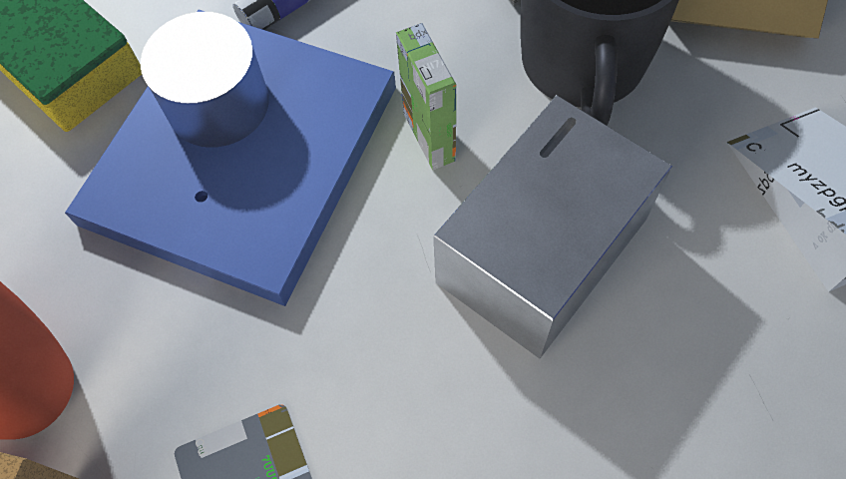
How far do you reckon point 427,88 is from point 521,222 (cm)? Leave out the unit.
7.4
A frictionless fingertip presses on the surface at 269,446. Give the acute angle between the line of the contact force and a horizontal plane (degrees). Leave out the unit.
90
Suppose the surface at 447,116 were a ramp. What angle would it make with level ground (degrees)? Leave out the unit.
90
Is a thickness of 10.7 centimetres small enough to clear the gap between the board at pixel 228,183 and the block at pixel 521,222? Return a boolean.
False
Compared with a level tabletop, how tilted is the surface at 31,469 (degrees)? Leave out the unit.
90
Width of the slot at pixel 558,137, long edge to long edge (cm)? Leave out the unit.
0.4
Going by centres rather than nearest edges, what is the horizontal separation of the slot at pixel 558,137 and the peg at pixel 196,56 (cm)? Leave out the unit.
17.8
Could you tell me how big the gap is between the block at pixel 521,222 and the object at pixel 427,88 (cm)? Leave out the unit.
3.4
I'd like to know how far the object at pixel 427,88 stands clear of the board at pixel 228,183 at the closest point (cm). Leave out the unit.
1.1
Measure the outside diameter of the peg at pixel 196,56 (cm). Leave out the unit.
5.4
